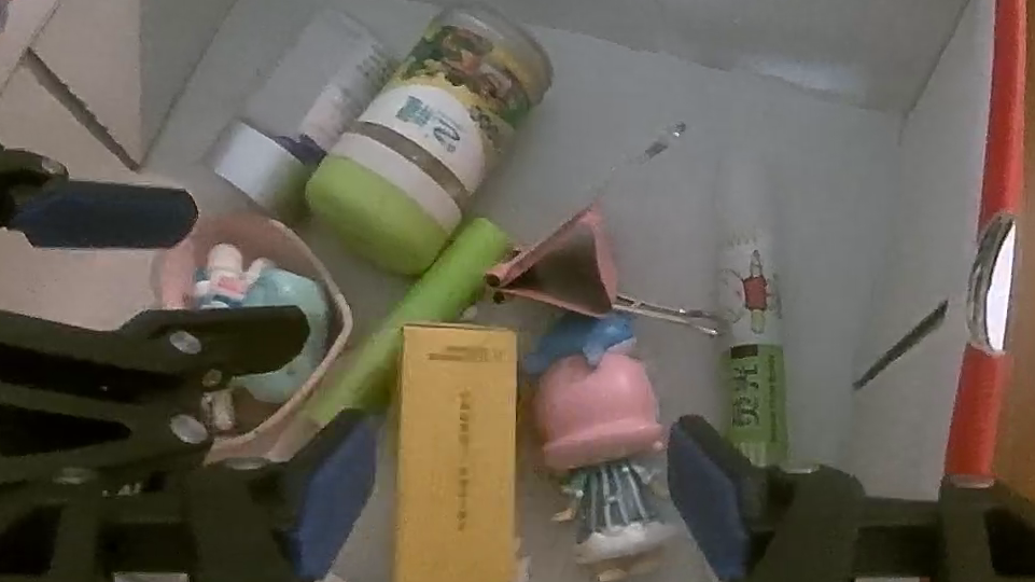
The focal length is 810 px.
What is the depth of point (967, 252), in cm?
14.9
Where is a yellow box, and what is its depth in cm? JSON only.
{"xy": [455, 410], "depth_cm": 20.2}
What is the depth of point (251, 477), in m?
0.090
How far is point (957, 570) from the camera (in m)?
0.065
